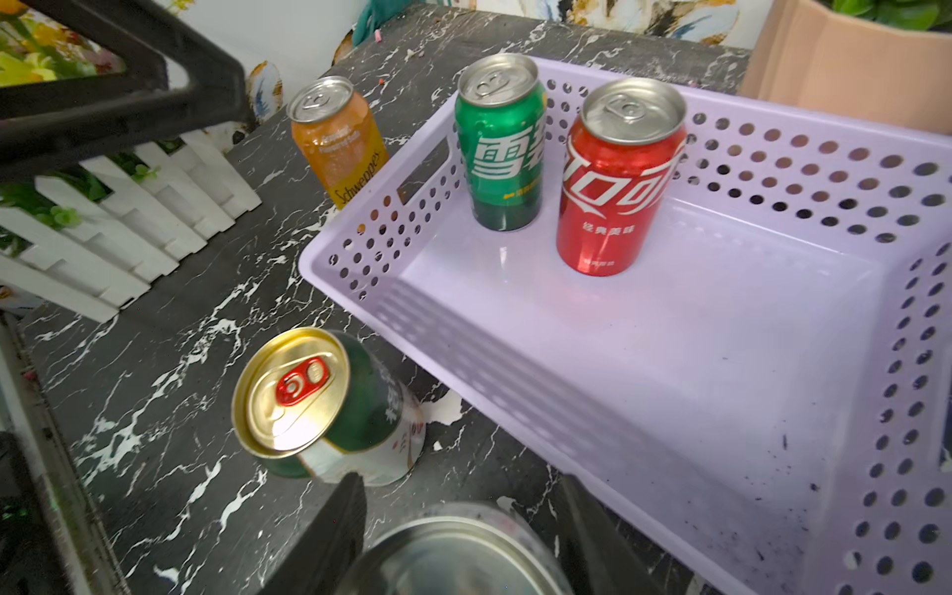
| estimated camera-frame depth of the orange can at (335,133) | 24.8 centimeters. |
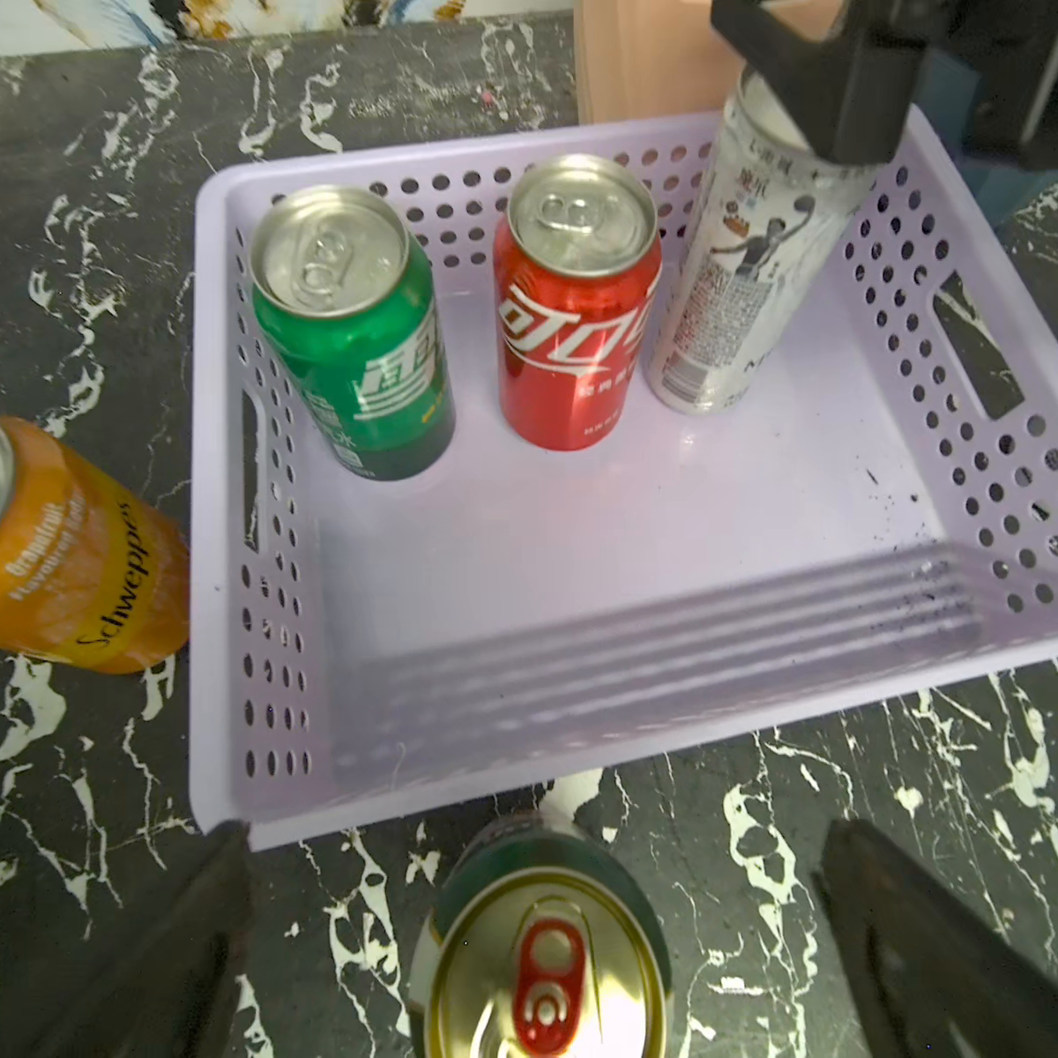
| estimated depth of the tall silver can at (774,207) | 19.9 centimeters. |
